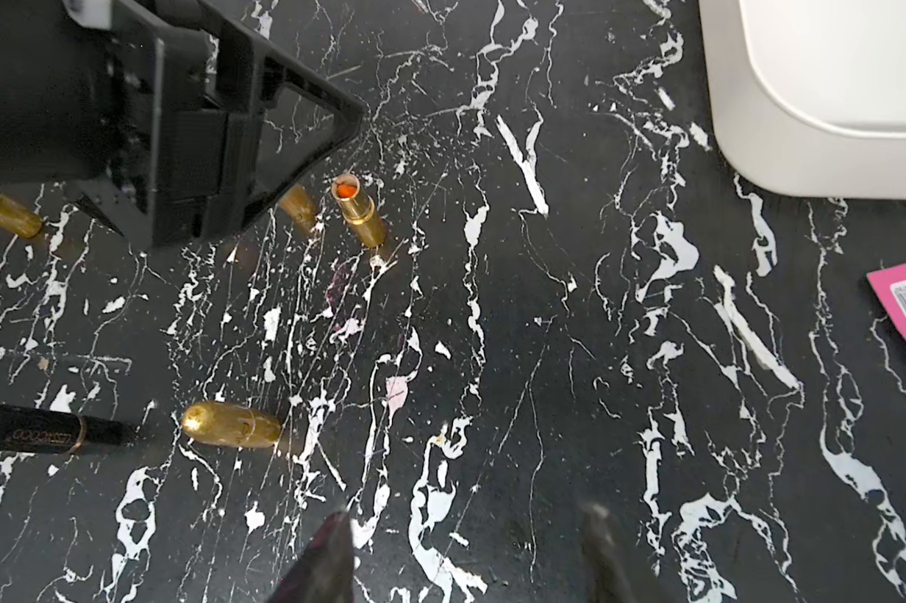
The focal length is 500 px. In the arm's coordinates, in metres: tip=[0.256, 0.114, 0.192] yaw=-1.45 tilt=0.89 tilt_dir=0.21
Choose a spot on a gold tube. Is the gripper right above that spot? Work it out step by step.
Gold tube: pixel (215, 421)
Spot straight below the gripper: (510, 507)
Gap right in the image ~ -0.134 m
Gap up in the image ~ 0.034 m
Image right, in the arm's axes = (cos(yaw), sin(yaw)) = (cos(-1.45), sin(-1.45)) = (0.121, -0.993)
Image up, in the arm's axes = (-sin(yaw), cos(yaw)) = (0.993, 0.121)
Move = gap right * image right + gap up * image up = -0.134 * (0.121, -0.993) + 0.034 * (0.993, 0.121) = (0.018, 0.137) m
New position = tip + move = (0.256, 0.114) + (0.018, 0.137) = (0.274, 0.251) m
Distance to move = sqrt(0.018**2 + 0.137**2) = 0.138 m
Lined up (within 0.02 m)? 0.138 >= 0.02, so no
